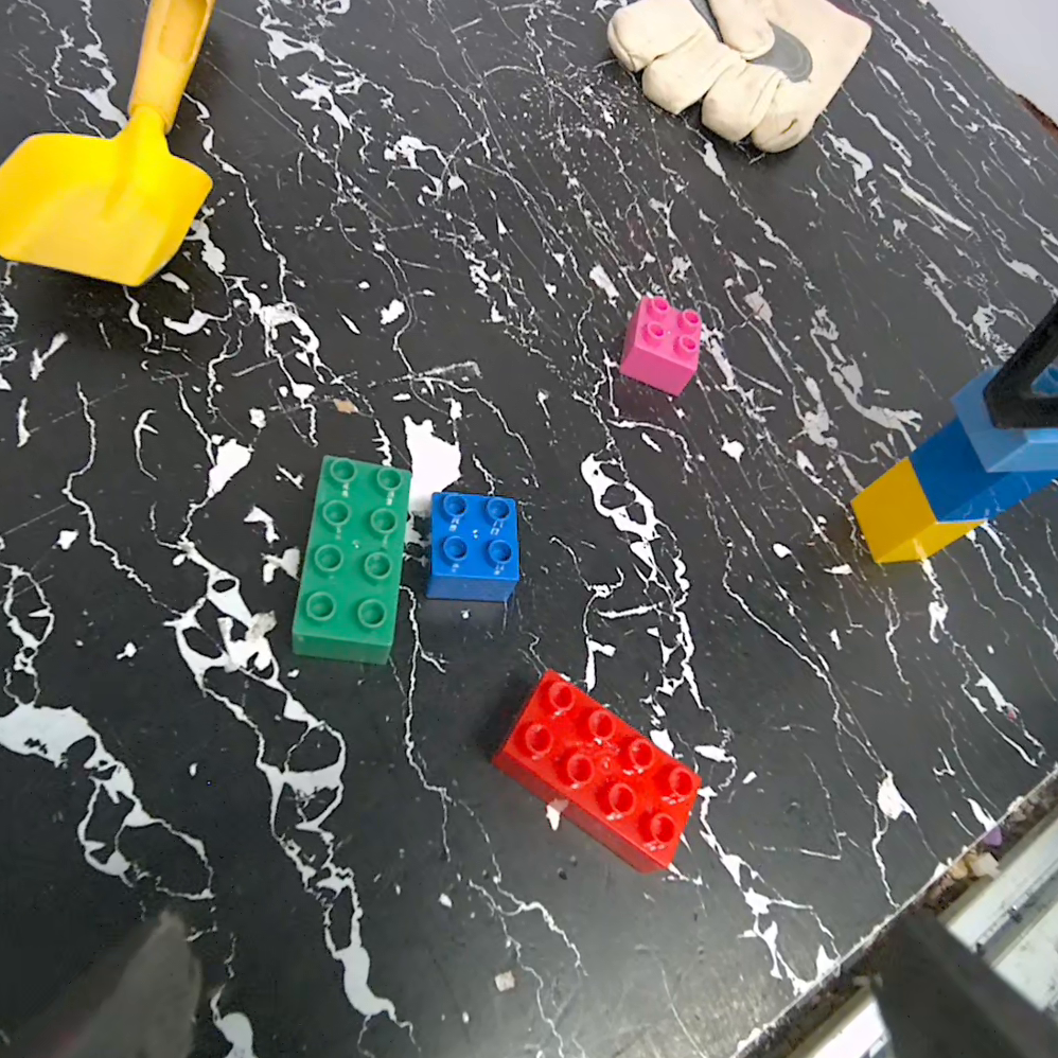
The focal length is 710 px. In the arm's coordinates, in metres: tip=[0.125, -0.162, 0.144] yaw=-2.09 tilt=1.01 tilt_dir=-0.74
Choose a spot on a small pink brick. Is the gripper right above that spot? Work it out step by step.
Small pink brick: pixel (663, 344)
Going straight down, the gripper lands at: (394, 962)
Offset right in the picture ≈ 0.095 m
Offset up in the picture ≈ 0.233 m
Picture right, in the arm's axes = (cos(yaw), sin(yaw)) = (cos(-2.09), sin(-2.09)) = (-0.496, -0.868)
Picture up, in the arm's axes = (-sin(yaw), cos(yaw)) = (0.868, -0.496)
Move = offset right × picture right + offset up × picture up = 0.095 × (-0.496, -0.868) + 0.233 × (0.868, -0.496) = (0.155, -0.198) m
Target = tip + move = (0.125, -0.162) + (0.155, -0.198) = (0.280, -0.360) m
Distance to move = √(0.155² + (-0.198)²) = 0.251 m
Lined up (within 0.02 m)? 0.251 ≥ 0.02, so no
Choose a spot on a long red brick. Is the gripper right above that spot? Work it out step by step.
Long red brick: pixel (599, 771)
Going straight down, the gripper lands at: (394, 962)
Offset right in the picture ≈ 0.058 m
Offset up in the picture ≈ 0.052 m
Picture right, in the arm's axes = (cos(yaw), sin(yaw)) = (cos(-2.09), sin(-2.09)) = (-0.496, -0.868)
Picture up, in the arm's axes = (-sin(yaw), cos(yaw)) = (0.868, -0.496)
Move = offset right × picture right + offset up × picture up = 0.058 × (-0.496, -0.868) + 0.052 × (0.868, -0.496) = (0.016, -0.076) m
Target = tip + move = (0.125, -0.162) + (0.016, -0.076) = (0.141, -0.238) m
Distance to move = √(0.016² + (-0.076)²) = 0.078 m
Lined up (within 0.02 m)? 0.078 ≥ 0.02, so no
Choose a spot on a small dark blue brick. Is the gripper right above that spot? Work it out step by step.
Small dark blue brick: pixel (473, 545)
Going straight down, the gripper lands at: (394, 962)
Offset right in the picture ≈ 0.012 m
Offset up in the picture ≈ 0.122 m
Picture right, in the arm's axes = (cos(yaw), sin(yaw)) = (cos(-2.09), sin(-2.09)) = (-0.496, -0.868)
Picture up, in the arm's axes = (-sin(yaw), cos(yaw)) = (0.868, -0.496)
Move = offset right × picture right + offset up × picture up = 0.012 × (-0.496, -0.868) + 0.122 × (0.868, -0.496) = (0.100, -0.071) m
Target = tip + move = (0.125, -0.162) + (0.100, -0.071) = (0.225, -0.233) m
Distance to move = √(0.100² + (-0.071)²) = 0.123 m
Lined up (within 0.02 m)? 0.123 ≥ 0.02, so no
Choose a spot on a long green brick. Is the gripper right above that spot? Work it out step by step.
Long green brick: pixel (349, 559)
Going straight down, the gripper lands at: (394, 962)
Offset right in the picture ≈ -0.029 m
Offset up in the picture ≈ 0.110 m
Picture right, in the arm's axes = (cos(yaw), sin(yaw)) = (cos(-2.09), sin(-2.09)) = (-0.496, -0.868)
Picture up, in the arm's axes = (-sin(yaw), cos(yaw)) = (0.868, -0.496)
Move = offset right × picture right + offset up × picture up = -0.029 × (-0.496, -0.868) + 0.110 × (0.868, -0.496) = (0.110, -0.029) m
Target = tip + move = (0.125, -0.162) + (0.110, -0.029) = (0.235, -0.191) m
Distance to move = √(0.110² + (-0.029)²) = 0.114 m
Lined up (within 0.02 m)? 0.114 ≥ 0.02, so no
